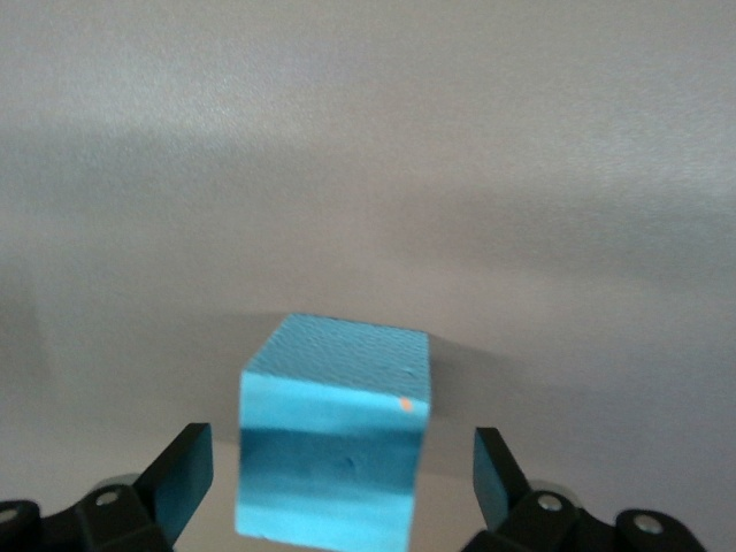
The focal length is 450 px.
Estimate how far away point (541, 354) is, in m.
0.185
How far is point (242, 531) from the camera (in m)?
0.149
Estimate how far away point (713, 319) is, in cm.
17.5
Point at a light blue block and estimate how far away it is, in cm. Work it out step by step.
Pixel: (336, 401)
Opposite edges: (241, 421), (419, 447)
Size in pixels = sqrt((419 - 241)^2 + (447 - 421)^2) = 180 px
True size ≈ 5.6 cm
Distance = focal length * true size / size in pixels = 450 * 5.6 / 180 = 14.0 cm
